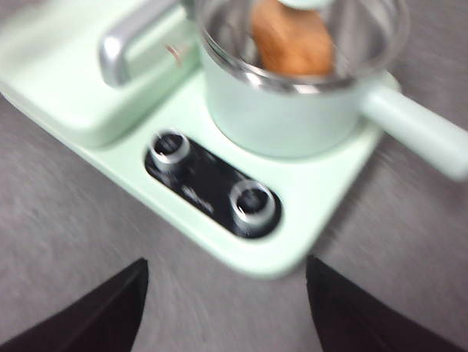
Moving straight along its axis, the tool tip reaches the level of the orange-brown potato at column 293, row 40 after 18.6 centimetres.
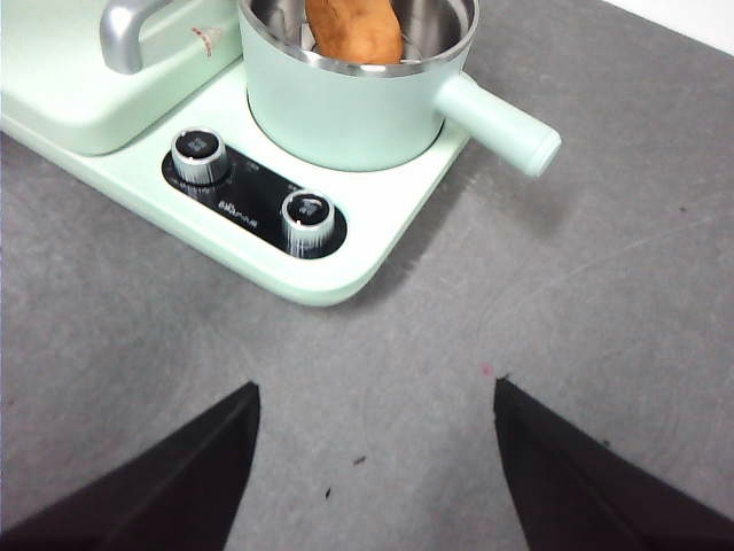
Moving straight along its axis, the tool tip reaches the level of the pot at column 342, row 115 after 23.6 centimetres.
